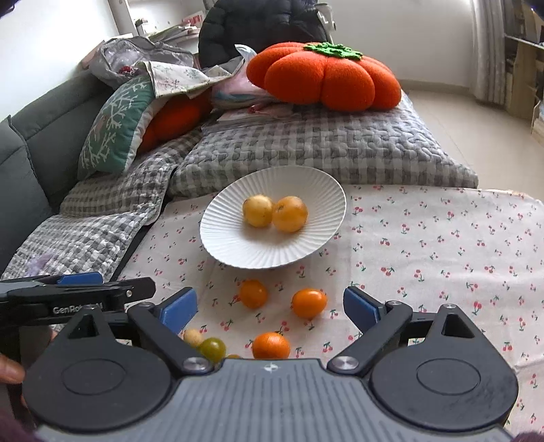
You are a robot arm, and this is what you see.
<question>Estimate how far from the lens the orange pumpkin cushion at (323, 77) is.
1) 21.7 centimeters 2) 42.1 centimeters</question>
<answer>2</answer>
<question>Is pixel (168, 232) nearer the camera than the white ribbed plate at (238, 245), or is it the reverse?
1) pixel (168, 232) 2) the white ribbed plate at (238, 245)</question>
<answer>2</answer>
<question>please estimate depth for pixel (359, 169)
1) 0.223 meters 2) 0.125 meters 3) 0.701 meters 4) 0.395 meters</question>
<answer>4</answer>
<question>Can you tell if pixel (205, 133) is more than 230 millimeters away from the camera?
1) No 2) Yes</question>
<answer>2</answer>
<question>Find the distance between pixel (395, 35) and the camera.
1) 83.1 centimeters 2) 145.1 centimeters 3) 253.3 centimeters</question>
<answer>2</answer>
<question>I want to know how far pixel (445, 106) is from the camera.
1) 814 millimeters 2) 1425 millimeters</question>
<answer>2</answer>
